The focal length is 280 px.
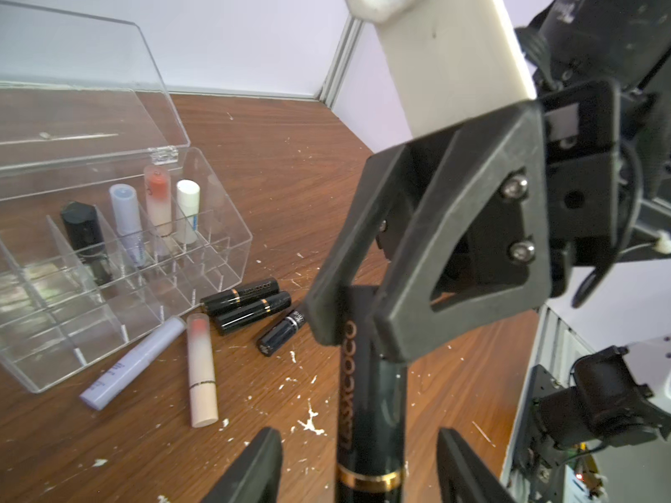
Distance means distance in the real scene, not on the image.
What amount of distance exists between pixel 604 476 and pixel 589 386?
0.522 feet

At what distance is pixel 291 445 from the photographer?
0.244 metres

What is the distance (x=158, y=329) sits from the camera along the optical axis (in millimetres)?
254

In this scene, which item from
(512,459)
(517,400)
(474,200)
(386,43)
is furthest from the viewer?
(517,400)

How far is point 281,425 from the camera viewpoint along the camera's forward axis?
0.826ft

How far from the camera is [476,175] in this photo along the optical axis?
73 mm

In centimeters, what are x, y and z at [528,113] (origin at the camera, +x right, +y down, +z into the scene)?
(5.4, -3.5, 7.7)

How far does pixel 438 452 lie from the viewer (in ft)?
0.267

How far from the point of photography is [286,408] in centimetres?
26.3

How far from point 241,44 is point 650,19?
0.617 m

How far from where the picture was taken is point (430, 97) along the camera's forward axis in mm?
112

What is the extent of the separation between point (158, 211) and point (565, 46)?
0.321 m

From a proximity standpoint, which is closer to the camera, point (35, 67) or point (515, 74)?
point (515, 74)

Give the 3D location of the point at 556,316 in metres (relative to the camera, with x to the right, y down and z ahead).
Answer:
(0.484, 0.133, 0.575)

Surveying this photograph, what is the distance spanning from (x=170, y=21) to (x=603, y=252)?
0.619m

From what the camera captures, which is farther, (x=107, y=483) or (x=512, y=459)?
(x=512, y=459)

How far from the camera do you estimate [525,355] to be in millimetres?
453

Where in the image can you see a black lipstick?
(366, 405)
